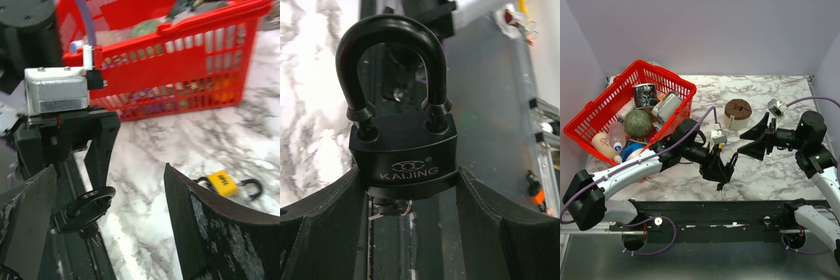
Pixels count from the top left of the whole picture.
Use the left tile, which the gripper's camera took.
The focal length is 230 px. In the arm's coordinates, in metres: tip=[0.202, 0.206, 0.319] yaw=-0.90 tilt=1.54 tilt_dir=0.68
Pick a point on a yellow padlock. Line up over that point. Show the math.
Yellow padlock: pixel (222, 183)
Spot straight below the gripper: (181, 260)
Error right in the image ≈ 0.095 m
Error up in the image ≈ 0.108 m
Image right, in the arm's axes = (cos(yaw), sin(yaw)) = (cos(-0.90), sin(-0.90)) = (0.622, -0.783)
Image up, in the arm's axes = (-sin(yaw), cos(yaw)) = (0.783, 0.622)
Move = error right * image right + error up * image up = 0.095 * (0.622, -0.783) + 0.108 * (0.783, 0.622) = (0.144, -0.007) m
Target = tip + move = (0.202, 0.206) + (0.144, -0.007) = (0.346, 0.199) m
Length of the move = sqrt(0.144^2 + (-0.007)^2) = 0.144 m
Already lined up (within 0.02 m)? 0.144 >= 0.02, so no
